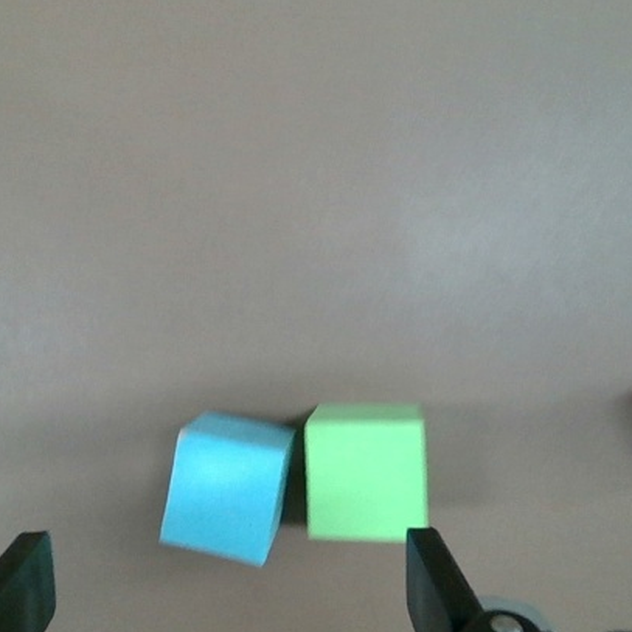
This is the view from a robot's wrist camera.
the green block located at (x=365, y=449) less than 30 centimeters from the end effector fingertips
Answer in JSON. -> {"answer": true}
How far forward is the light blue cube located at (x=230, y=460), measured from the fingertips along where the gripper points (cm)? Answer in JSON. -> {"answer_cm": 14.9}
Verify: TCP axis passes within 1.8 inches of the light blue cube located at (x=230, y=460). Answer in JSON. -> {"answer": true}
